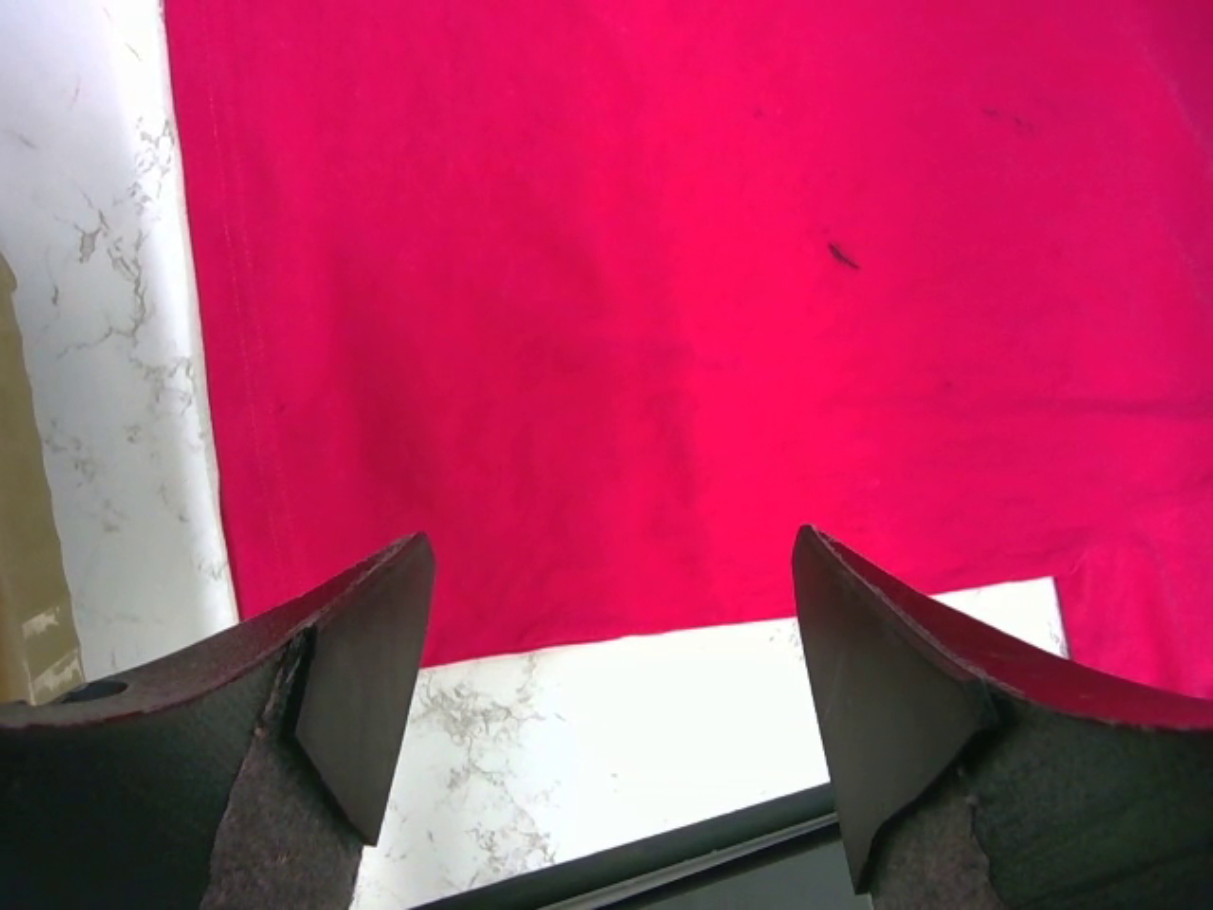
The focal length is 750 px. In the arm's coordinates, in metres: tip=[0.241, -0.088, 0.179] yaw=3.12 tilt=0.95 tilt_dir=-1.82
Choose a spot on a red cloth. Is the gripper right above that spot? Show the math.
Red cloth: at (596, 292)
Where the gripper would land: (493, 517)
Offset right in the image ≈ 0.044 m
Offset up in the image ≈ 0.096 m
Image right, in the arm's axes = (cos(yaw), sin(yaw)) = (cos(3.12), sin(3.12)) = (-1.000, 0.022)
Image up, in the arm's axes = (-sin(yaw), cos(yaw)) = (-0.022, -1.000)
Move = offset right · image right + offset up · image up = 0.044 · (-1.000, 0.022) + 0.096 · (-0.022, -1.000) = (-0.046, -0.095) m
Target = tip + move = (0.241, -0.088) + (-0.046, -0.095) = (0.195, -0.183) m
Distance to move = √((-0.046)² + (-0.095)²) = 0.106 m
Lined up (within 0.02 m)? 0.106 ≥ 0.02, so no
